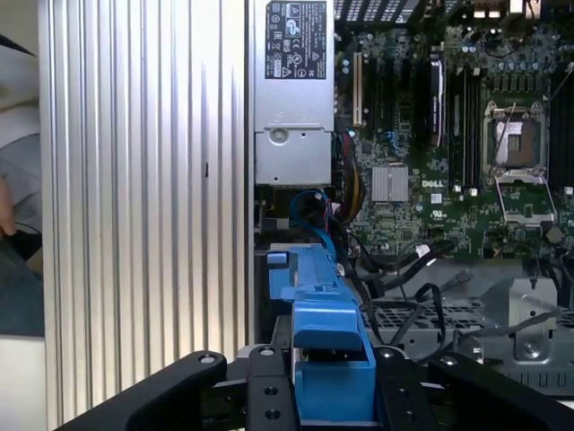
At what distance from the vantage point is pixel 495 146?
1.405ft

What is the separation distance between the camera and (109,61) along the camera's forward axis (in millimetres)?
458

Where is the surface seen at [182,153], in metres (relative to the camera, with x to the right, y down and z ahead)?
(-0.138, -0.087, 0.462)

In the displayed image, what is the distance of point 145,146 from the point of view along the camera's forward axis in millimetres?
463

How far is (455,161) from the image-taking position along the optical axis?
0.417 meters

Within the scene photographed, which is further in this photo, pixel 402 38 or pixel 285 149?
pixel 402 38

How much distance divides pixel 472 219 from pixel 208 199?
333 mm

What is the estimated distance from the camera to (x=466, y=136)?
0.421 metres

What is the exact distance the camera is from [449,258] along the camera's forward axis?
0.446 meters

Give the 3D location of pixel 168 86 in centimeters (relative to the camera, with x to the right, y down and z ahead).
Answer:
(-15.6, -17.3, 45.9)

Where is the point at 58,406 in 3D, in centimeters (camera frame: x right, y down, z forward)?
(-31.1, 25.3, 47.6)

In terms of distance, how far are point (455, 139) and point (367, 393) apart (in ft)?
1.277

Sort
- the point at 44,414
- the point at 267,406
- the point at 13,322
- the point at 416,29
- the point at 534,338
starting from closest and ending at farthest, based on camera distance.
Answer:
the point at 267,406
the point at 534,338
the point at 416,29
the point at 44,414
the point at 13,322

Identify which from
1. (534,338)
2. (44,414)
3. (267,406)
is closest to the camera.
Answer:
(267,406)

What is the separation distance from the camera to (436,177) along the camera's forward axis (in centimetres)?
43.3

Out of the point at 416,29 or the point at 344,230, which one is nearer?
the point at 344,230

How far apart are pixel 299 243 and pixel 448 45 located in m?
0.300

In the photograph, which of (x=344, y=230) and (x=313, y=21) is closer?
(x=313, y=21)

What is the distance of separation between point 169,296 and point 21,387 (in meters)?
0.340

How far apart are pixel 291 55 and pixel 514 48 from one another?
0.312 metres

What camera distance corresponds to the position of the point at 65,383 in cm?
47.5

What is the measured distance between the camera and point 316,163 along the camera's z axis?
0.958 ft

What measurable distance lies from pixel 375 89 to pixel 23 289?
0.793 metres
